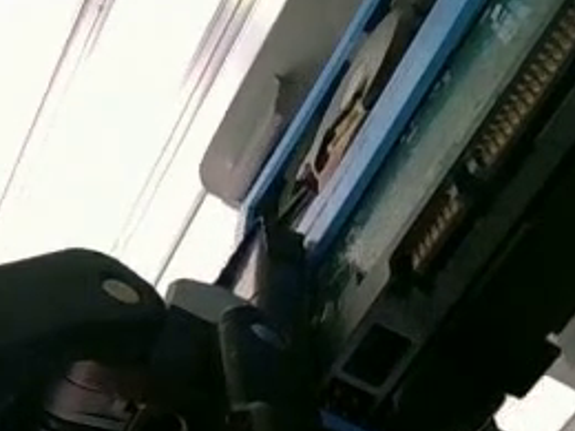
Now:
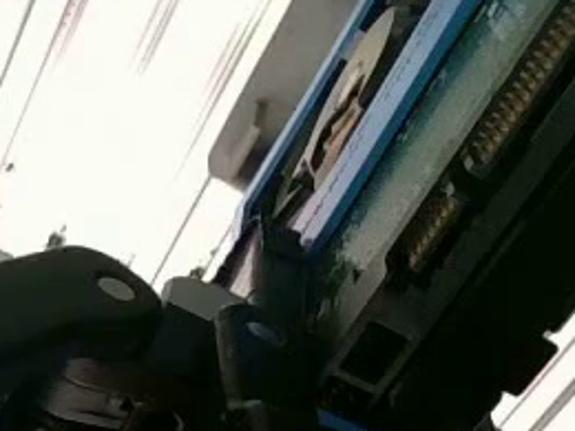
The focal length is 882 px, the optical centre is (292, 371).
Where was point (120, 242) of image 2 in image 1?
hidden
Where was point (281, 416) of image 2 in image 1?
on the gripper
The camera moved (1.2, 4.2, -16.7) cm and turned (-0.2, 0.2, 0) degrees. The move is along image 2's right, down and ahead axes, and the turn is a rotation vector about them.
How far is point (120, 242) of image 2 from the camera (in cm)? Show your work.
Same point in image 1: hidden, so can't triangulate
Estimated depth: about 50.8 cm
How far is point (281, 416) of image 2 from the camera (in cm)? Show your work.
Same point in image 1: it moves with the camera, so can't triangulate
Estimated depth: about 9.7 cm
